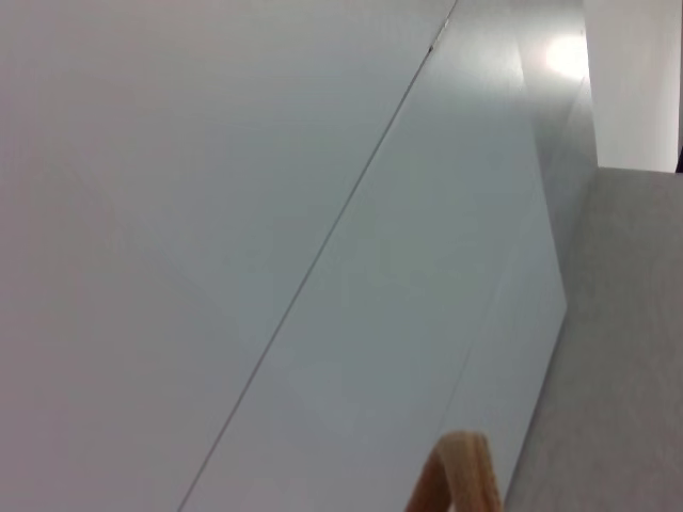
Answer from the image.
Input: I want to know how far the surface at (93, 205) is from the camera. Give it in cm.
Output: ~34 cm.
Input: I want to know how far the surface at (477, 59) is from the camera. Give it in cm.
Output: ~74 cm.
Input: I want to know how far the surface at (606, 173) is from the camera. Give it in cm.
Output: ~141 cm.
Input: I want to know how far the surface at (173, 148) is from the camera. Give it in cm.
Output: ~38 cm.
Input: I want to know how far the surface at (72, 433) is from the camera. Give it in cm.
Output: ~36 cm.
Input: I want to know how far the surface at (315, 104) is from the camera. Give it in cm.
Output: ~49 cm.
